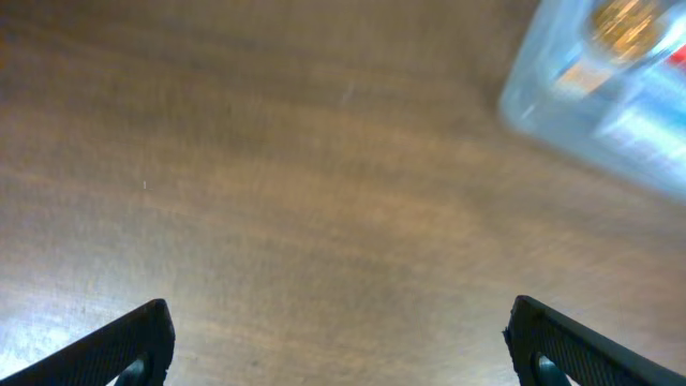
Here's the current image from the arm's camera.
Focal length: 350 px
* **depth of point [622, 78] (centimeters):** 22
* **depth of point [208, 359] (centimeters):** 22
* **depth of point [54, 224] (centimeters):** 24
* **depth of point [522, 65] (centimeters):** 26
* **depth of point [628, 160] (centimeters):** 24
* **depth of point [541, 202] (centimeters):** 24
